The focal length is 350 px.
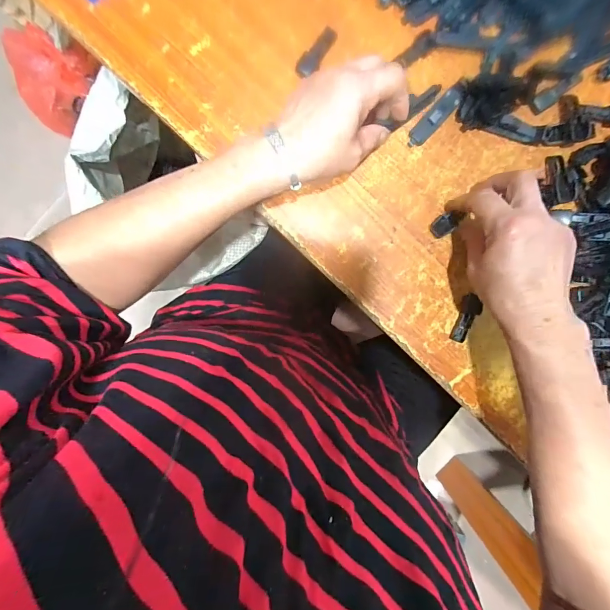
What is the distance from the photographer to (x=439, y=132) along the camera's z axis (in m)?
0.352

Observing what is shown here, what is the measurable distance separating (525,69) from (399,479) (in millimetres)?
394

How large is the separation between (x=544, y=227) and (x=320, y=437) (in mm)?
229

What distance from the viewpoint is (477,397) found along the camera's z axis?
37.7 cm

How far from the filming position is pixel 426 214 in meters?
0.358

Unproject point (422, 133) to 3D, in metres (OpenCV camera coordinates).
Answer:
(0.115, -0.168, 0.348)

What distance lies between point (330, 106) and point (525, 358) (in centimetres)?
24.4

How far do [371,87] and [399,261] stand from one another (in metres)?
0.158

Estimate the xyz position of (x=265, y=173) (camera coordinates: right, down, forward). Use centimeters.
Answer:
(-3.1, -10.3, 27.6)

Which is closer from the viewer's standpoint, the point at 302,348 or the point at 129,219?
the point at 129,219

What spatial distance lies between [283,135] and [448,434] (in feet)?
3.289

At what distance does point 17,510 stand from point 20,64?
3.455ft

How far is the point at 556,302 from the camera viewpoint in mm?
273

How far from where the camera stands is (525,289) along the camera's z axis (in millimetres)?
273

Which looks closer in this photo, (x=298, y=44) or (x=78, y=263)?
(x=78, y=263)

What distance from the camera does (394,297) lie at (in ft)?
1.189

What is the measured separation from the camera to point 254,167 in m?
0.275

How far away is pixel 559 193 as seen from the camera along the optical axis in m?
0.345

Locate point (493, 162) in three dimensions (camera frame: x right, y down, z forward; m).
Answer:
(0.191, -0.144, 0.358)

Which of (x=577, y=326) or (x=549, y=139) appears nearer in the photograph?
(x=577, y=326)

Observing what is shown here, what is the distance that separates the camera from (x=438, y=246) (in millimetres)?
361
